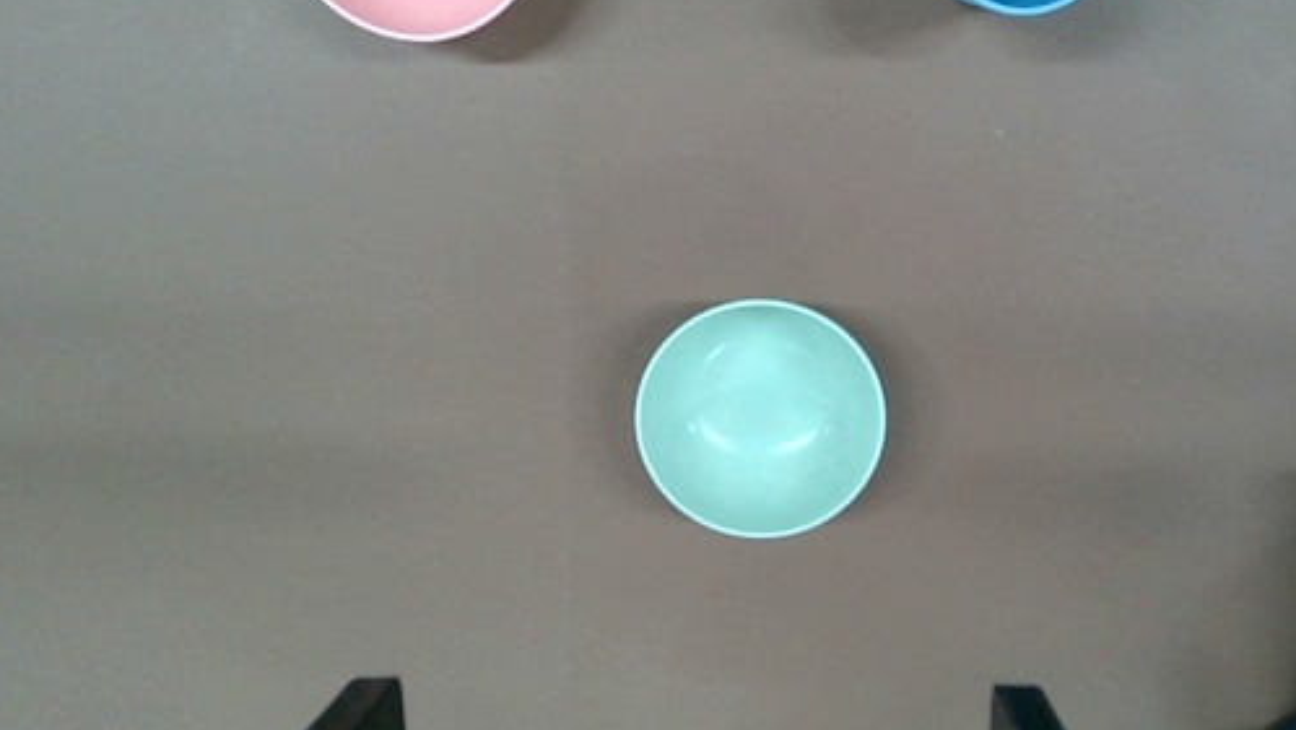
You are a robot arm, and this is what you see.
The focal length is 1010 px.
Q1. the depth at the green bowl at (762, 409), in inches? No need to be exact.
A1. 23 in

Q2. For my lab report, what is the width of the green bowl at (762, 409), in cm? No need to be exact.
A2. 14 cm

